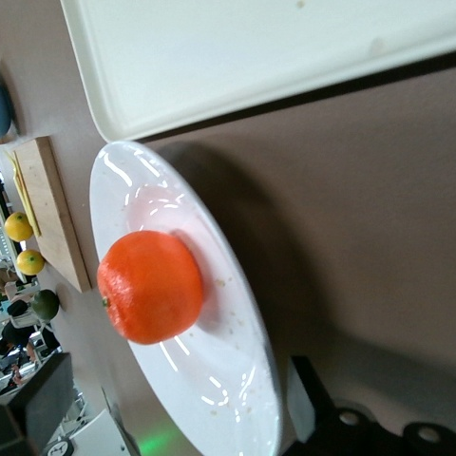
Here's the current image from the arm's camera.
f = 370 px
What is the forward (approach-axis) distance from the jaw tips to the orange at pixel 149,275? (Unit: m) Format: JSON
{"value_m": 0.055}
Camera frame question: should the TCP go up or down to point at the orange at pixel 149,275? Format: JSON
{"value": "up"}
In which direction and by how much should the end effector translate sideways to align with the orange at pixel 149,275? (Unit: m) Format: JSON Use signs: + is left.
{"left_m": 0.023}
